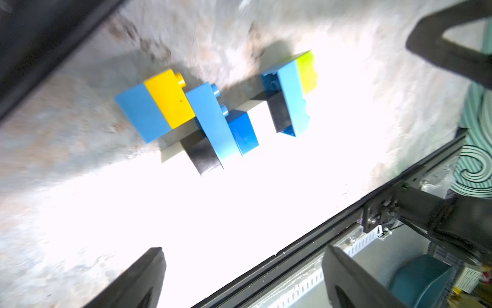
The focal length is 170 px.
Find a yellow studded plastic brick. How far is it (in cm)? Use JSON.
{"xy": [164, 86], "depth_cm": 11.5}
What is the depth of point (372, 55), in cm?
22.9
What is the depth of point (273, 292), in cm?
27.2
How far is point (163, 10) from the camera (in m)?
0.126
